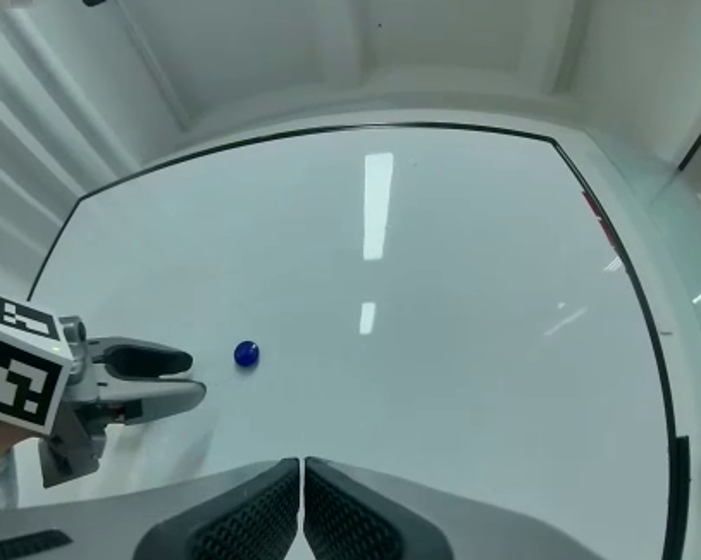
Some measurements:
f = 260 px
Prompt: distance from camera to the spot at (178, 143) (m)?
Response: 1.622 meters.

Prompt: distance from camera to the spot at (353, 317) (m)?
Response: 0.288 meters.

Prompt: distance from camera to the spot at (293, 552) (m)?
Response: 0.158 meters.

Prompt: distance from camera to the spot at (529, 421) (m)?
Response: 0.220 meters.

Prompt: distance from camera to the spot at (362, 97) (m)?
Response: 1.714 meters.

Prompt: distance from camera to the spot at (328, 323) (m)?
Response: 0.285 meters.

